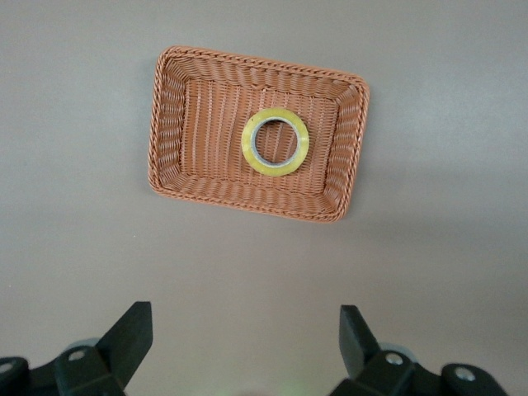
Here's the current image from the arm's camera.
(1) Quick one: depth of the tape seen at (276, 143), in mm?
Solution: 580 mm
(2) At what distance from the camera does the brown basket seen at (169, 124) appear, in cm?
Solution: 55.2 cm
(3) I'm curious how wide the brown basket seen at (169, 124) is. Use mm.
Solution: 245 mm
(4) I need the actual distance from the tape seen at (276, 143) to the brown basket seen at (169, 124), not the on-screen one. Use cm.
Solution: 19.0 cm
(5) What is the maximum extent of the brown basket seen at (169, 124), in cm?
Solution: 34.4 cm
